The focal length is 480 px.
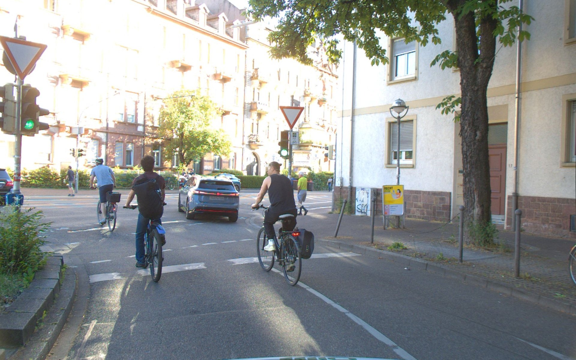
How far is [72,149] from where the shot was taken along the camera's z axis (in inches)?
1531

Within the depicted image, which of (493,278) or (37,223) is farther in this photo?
(493,278)

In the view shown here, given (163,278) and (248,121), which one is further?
(248,121)

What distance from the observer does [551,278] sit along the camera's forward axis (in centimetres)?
755

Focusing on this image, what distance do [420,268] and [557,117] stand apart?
22.3ft

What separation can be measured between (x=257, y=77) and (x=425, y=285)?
171 ft

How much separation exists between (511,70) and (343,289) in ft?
33.5

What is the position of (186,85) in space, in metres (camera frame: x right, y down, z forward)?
(-10.79, -8.82, 49.08)

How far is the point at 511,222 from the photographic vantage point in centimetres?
1391

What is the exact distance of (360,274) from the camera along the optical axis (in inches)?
316

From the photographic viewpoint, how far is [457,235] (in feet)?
36.0

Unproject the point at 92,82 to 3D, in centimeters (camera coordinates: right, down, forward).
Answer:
(-1605, -722, 3890)

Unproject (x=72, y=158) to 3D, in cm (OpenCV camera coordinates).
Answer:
(-1771, -141, 3897)

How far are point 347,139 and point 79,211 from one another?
10692mm

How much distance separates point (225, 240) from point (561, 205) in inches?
343

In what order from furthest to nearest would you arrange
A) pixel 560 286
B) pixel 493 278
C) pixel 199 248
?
pixel 199 248, pixel 493 278, pixel 560 286

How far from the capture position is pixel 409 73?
63.2ft

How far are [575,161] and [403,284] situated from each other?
24.7 feet

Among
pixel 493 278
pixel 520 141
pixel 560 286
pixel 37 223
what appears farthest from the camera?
pixel 520 141

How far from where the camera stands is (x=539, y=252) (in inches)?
384

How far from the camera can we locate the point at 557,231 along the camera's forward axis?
12694mm

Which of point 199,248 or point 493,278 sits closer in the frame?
point 493,278

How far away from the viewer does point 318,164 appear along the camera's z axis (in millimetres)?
68546
